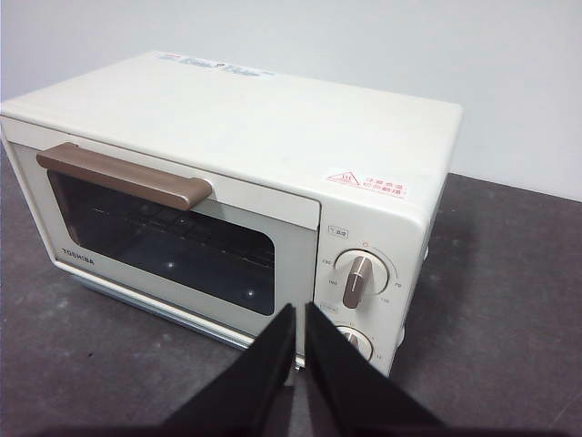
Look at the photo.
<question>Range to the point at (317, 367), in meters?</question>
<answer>0.088 meters.</answer>
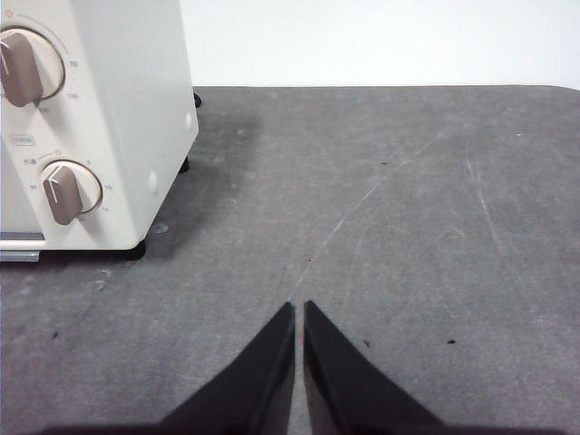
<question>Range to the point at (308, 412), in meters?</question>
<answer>0.217 meters.</answer>
